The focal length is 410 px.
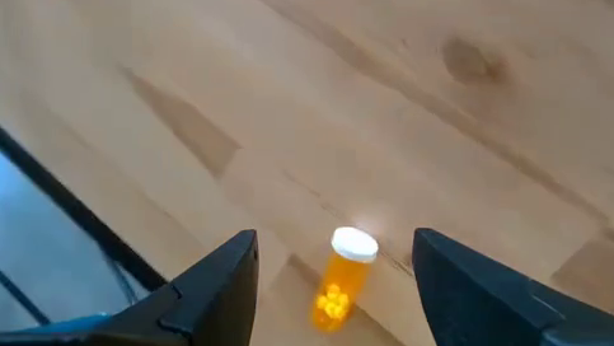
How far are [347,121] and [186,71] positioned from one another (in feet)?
0.388

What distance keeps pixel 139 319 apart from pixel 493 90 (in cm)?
20.3

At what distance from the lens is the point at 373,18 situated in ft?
0.743

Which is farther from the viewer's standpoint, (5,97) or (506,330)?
(5,97)

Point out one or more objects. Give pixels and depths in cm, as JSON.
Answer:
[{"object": "orange bottle", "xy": [341, 277], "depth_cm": 26.2}]

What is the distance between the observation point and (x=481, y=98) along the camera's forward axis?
21.4 centimetres

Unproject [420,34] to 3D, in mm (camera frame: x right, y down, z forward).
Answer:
(60, -73, 219)

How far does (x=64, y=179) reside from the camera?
349 mm

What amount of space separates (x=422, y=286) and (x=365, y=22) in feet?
0.557

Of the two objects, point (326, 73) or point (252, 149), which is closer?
point (326, 73)

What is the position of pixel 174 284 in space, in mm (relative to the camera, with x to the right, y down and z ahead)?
(-24, 20, 73)

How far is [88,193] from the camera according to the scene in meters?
0.341

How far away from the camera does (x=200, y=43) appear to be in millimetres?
271

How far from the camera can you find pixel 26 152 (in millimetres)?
360

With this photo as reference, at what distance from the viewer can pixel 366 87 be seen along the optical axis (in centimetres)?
23.5

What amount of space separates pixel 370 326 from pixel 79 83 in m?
0.282

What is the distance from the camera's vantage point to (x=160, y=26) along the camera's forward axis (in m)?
0.280
